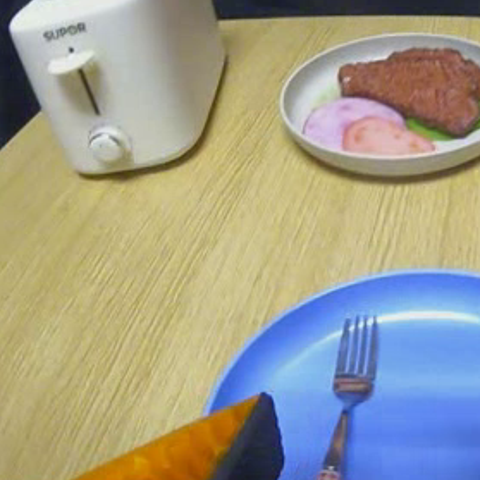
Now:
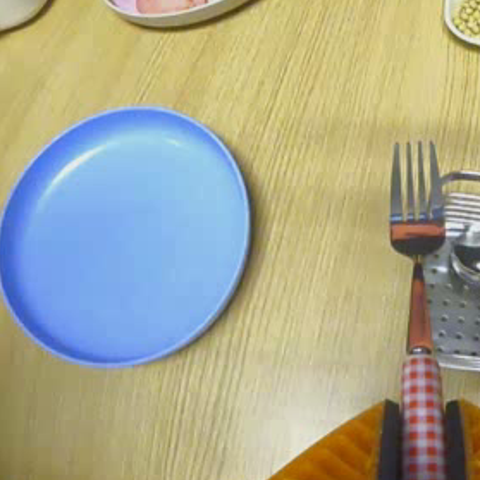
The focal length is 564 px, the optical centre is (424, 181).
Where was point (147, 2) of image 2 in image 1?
[356, 145]
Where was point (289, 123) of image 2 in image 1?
out of view
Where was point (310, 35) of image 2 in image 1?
out of view
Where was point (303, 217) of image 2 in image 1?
out of view
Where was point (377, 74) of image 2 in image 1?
out of view
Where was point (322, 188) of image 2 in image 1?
out of view
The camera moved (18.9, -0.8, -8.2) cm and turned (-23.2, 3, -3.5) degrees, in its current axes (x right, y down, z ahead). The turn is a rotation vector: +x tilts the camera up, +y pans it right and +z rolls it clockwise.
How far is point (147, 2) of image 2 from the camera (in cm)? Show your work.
Same point in image 1: (356, 145)
Lens distortion: too large to triangulate
Depth ≈ 44.8 cm
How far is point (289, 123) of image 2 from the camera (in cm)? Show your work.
Same point in image 1: out of view, so can't triangulate
Depth ≈ 40.7 cm
